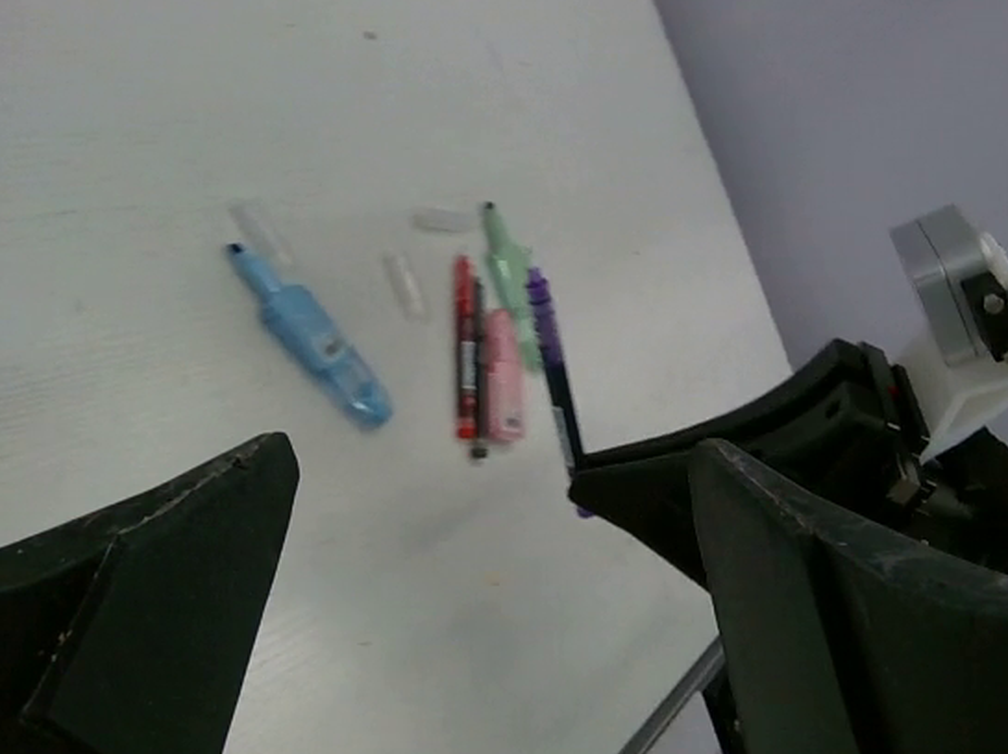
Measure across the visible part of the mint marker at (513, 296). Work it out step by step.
Real size ≈ 9.4 cm
Edge pixels: (504, 222), (522, 361)
Size in the image = √((522 - 504)² + (361 - 222)²) = 140 px
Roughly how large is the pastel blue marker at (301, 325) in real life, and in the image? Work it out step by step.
Real size ≈ 11.5 cm
Edge pixels: (237, 244), (380, 423)
Size in the image = √((380 - 237)² + (423 - 244)²) = 229 px
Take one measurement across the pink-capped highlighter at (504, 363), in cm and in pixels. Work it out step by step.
Real size ≈ 8.7 cm
Edge pixels: (504, 309), (504, 442)
Size in the image = 442 - 309 = 133 px
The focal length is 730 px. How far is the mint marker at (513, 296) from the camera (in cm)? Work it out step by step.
Depth = focal length × real size / size in the image = 730 × 9.4 / 140 = 49.0 cm
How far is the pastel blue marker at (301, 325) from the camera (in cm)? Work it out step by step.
Depth = focal length × real size / size in the image = 730 × 11.5 / 229 = 36.7 cm
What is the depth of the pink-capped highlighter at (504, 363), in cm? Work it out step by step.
Depth = focal length × real size / size in the image = 730 × 8.7 / 133 = 47.8 cm
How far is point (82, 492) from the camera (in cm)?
29.1
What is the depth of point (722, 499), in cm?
12.8
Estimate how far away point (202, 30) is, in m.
0.374
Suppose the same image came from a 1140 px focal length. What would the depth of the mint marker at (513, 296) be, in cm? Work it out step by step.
Depth = focal length × real size / size in the image = 1140 × 9.4 / 140 = 76.5 cm
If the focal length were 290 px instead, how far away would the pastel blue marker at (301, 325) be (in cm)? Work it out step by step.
Depth = focal length × real size / size in the image = 290 × 11.5 / 229 = 14.6 cm
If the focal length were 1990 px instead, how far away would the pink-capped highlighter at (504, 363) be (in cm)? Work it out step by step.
Depth = focal length × real size / size in the image = 1990 × 8.7 / 133 = 130.2 cm
